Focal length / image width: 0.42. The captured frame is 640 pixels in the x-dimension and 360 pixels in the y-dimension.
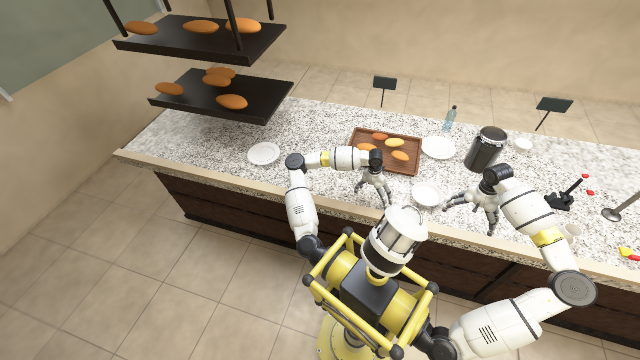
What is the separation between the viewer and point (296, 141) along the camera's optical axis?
90.76 inches

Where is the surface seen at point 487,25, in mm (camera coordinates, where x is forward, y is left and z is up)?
(3749, -2263, 2088)

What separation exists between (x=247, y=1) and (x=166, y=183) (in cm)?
352.2

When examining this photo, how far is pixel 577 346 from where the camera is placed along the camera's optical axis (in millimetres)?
2114

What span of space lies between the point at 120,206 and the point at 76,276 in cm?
80.9

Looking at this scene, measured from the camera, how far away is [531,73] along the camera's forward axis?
4010 mm

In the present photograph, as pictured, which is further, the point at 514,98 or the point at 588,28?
the point at 514,98

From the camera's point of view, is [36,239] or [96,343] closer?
[96,343]

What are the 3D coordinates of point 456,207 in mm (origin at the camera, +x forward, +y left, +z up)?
(1821, -896, -181)

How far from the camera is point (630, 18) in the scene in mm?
3261

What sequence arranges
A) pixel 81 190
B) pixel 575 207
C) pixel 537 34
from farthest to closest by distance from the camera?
pixel 537 34 > pixel 81 190 > pixel 575 207

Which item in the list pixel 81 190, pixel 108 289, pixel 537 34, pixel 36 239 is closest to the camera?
pixel 108 289

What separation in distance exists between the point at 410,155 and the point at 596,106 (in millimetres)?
3794

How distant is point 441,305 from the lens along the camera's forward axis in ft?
7.69

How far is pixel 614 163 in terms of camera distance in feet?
6.56

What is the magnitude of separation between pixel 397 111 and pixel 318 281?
272.6cm

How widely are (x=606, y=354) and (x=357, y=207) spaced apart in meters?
2.22

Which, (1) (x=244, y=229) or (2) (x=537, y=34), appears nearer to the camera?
(1) (x=244, y=229)

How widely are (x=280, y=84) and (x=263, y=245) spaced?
1543 mm

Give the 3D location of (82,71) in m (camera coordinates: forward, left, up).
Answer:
(3.177, 2.720, 1.242)

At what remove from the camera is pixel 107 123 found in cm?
357.3

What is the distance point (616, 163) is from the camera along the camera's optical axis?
78.73 inches

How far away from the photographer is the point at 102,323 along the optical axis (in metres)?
2.37
